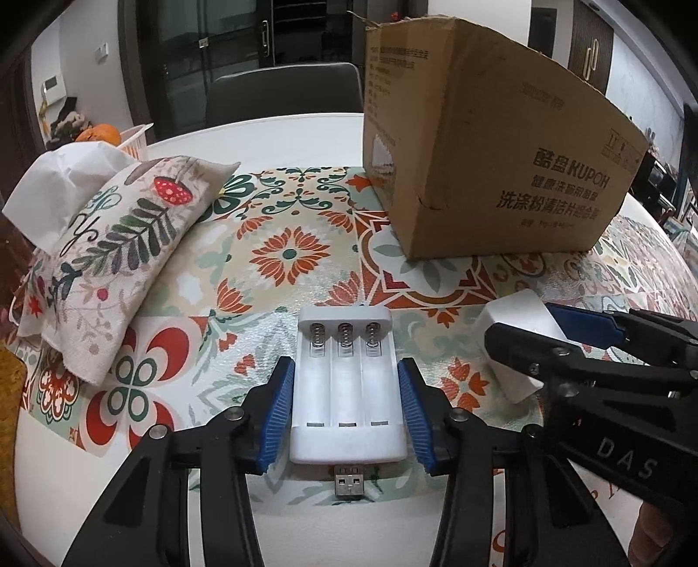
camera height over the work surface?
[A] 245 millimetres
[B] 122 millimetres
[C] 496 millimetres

B

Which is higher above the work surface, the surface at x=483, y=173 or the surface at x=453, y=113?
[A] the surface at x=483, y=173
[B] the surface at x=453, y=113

B

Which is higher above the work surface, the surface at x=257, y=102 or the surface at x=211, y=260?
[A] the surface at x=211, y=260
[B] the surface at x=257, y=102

B

